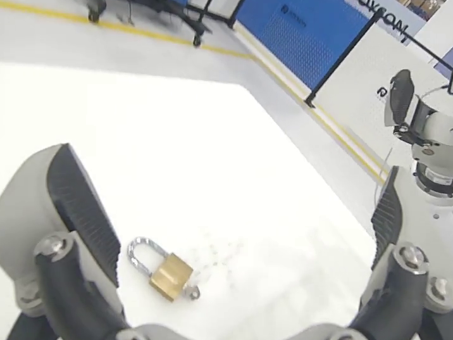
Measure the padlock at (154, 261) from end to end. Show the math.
True span ≈ 9.8 cm
Edge pixels: (132, 240), (196, 299)
Span in the image = √((196 - 132)² + (299 - 240)²) = 87 px
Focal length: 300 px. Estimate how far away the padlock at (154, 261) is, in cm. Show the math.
Distance from the camera = focal length × true span / span in the image = 300 × 9.8 / 87 = 33.8 cm
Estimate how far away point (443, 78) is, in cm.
254.2
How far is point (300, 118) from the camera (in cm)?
300.9
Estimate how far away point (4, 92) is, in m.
0.376
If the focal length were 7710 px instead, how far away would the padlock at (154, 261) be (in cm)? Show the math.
Distance from the camera = focal length × true span / span in the image = 7710 × 9.8 / 87 = 868.5 cm
